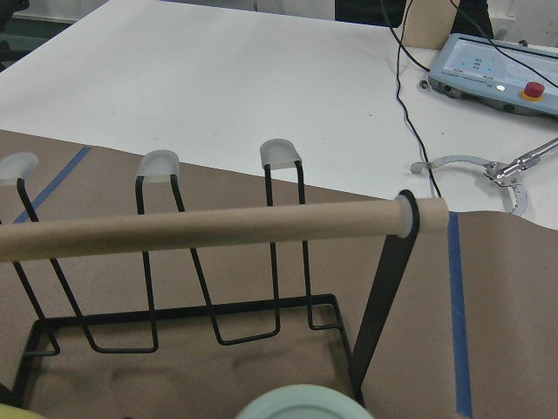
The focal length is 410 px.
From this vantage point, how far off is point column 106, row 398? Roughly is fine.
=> 27 cm
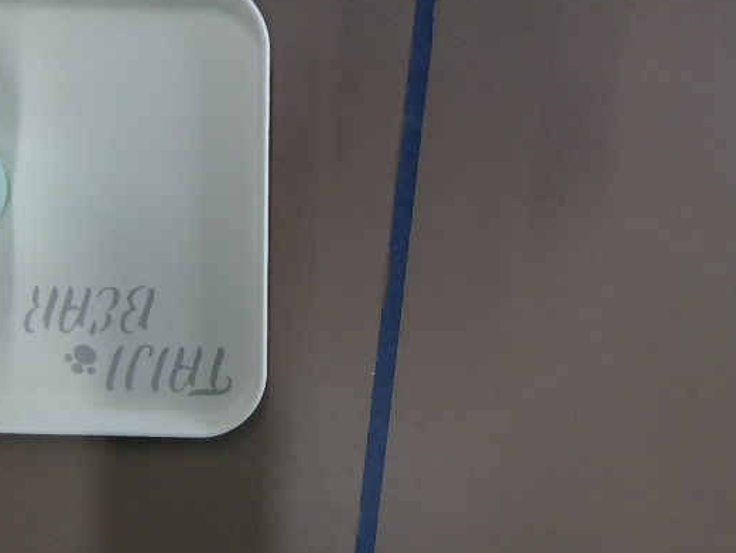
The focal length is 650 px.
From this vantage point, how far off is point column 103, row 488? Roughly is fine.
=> 35 cm
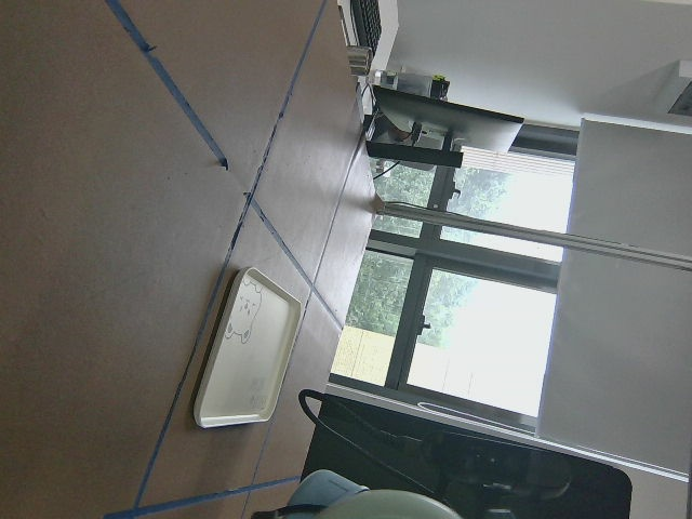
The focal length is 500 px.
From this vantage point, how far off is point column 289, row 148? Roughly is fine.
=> 77 cm
